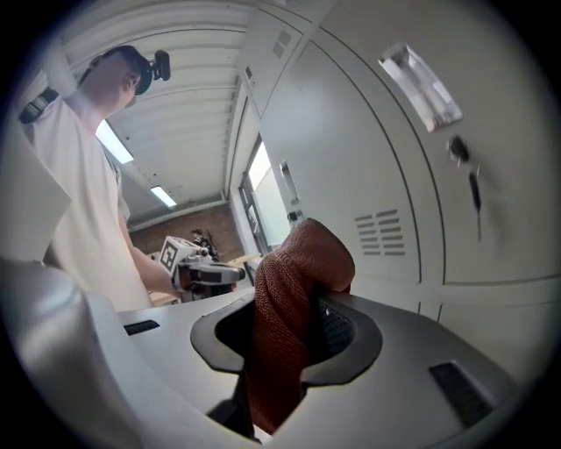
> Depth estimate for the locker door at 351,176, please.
Roughly 17.6 centimetres.
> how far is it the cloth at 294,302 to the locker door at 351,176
Roughly 18.0 centimetres.
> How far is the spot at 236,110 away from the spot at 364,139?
Roughly 197.0 centimetres.
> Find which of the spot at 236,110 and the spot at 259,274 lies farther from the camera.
The spot at 236,110.
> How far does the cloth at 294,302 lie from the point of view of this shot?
Roughly 7.3 centimetres.
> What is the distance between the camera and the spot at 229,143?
Roughly 197.5 centimetres.
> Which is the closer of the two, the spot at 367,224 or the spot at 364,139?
The spot at 364,139.
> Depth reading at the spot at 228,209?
Roughly 391.3 centimetres.
